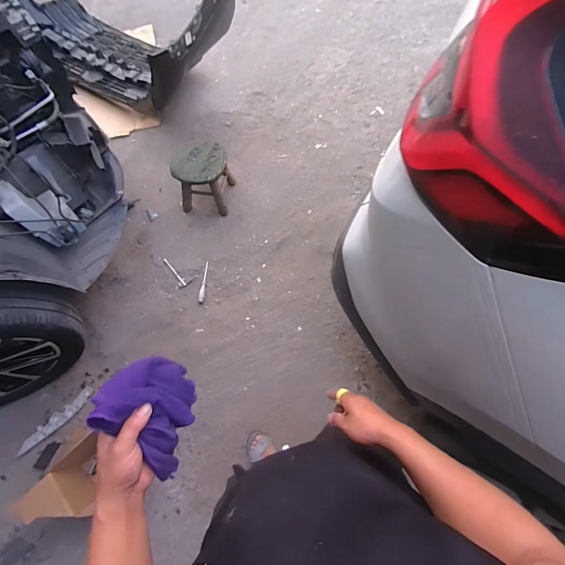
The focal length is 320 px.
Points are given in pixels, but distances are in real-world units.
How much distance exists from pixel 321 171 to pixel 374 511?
1.85 meters

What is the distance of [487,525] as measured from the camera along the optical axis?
0.36 metres

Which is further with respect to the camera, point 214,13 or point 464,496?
point 214,13

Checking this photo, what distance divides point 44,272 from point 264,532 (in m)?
1.11

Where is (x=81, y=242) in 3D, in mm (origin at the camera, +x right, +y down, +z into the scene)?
(-871, -174, 1379)

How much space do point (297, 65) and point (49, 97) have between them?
1756 mm

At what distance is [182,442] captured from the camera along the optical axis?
1.31 metres

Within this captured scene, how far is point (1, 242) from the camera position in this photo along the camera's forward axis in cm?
105.7

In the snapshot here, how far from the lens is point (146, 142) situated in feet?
6.72

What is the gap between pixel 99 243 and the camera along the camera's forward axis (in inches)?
54.72

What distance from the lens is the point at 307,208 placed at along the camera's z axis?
1.82 metres

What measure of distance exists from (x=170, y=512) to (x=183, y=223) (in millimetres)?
1330

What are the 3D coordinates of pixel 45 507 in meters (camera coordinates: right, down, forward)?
(-0.801, 0.761, 1.076)

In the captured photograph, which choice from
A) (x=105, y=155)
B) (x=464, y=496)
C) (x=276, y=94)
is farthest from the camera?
(x=276, y=94)

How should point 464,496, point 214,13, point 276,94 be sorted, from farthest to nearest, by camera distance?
point 276,94
point 214,13
point 464,496

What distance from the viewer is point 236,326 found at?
1.53 m

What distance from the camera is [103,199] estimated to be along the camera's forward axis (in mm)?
1482

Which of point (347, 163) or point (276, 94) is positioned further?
point (276, 94)

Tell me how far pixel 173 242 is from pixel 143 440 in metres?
1.43

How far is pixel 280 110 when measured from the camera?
2109mm

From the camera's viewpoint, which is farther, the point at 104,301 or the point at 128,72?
the point at 128,72

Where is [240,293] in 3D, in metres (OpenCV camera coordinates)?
(-0.212, 0.053, 1.600)

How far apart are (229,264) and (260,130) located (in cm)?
98.1
